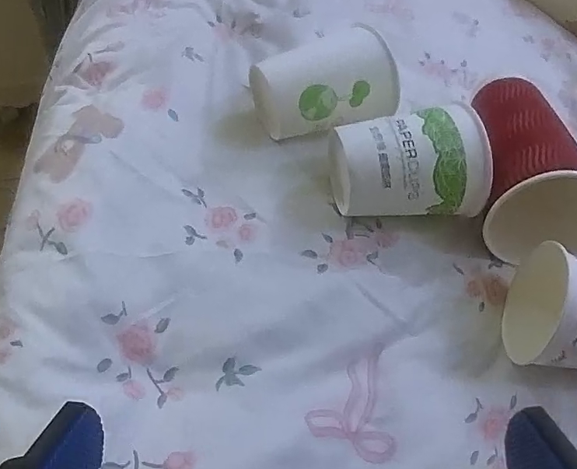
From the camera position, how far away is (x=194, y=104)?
0.32 m

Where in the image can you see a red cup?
(541, 169)

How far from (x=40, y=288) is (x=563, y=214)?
0.987 feet

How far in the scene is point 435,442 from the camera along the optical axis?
0.739 ft

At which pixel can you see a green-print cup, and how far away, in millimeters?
(413, 161), 254 millimeters

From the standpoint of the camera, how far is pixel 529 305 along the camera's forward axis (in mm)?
248

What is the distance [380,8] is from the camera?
1.415 feet

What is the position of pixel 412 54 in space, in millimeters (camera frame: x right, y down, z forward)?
(110, -165, 403)

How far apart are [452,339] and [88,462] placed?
216 millimetres

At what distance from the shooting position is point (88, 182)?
26.3cm

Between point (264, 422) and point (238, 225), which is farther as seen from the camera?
point (238, 225)

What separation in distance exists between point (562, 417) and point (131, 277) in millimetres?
264

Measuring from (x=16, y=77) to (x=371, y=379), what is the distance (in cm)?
85.0

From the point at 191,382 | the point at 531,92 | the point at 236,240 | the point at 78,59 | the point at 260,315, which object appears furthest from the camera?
the point at 78,59

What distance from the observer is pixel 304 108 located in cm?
29.0

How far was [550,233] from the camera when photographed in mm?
271

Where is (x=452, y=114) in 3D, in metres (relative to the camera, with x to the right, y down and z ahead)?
(0.096, -0.071, 0.264)

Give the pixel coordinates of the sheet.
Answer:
(221,334)

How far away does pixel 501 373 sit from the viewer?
0.25 meters

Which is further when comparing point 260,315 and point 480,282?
point 480,282

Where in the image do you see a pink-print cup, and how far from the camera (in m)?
[571,309], 0.211 m

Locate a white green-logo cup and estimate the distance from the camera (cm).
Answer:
(322,92), 28.7 cm
